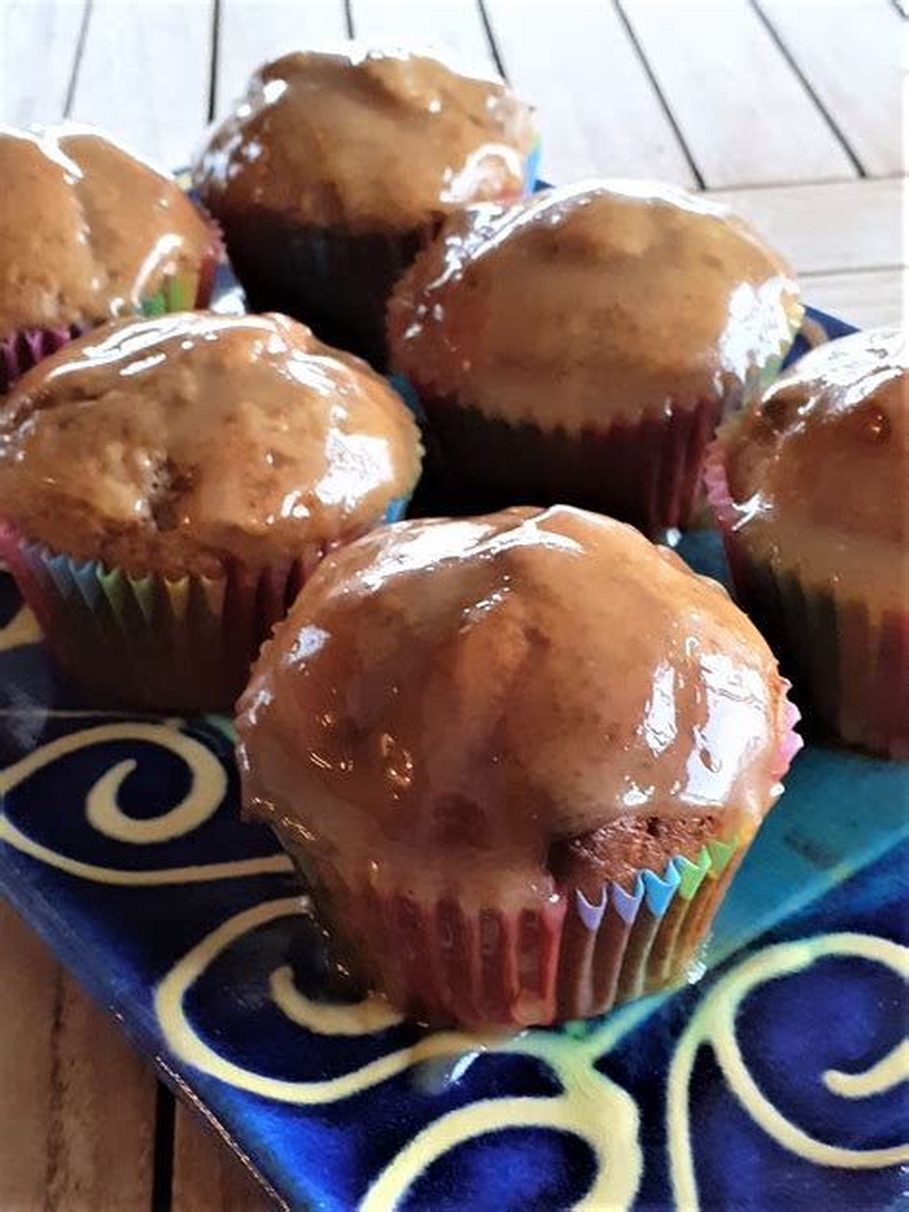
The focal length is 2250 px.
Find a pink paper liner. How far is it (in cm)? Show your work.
Position in the image: (530, 934)
Edges: (346, 961), (714, 911)
Span in the image = √((714 - 346)² + (961 - 911)²) = 371 px
Actual span ≈ 5.1 cm
Distance from the camera = focal length · actual span / span in the image = 2250 · 5.1 / 371 = 30.9 cm
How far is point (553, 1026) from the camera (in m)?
0.316
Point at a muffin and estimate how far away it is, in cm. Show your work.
Position in the image: (514, 760)
Edges: (238, 725), (779, 791)
Span in the image = √((779 - 238)² + (791 - 725)²) = 545 px
Actual span ≈ 7.3 cm
Distance from the camera = focal length · actual span / span in the image = 2250 · 7.3 / 545 = 30.1 cm
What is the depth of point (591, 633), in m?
0.299
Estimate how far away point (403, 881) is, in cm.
29.8
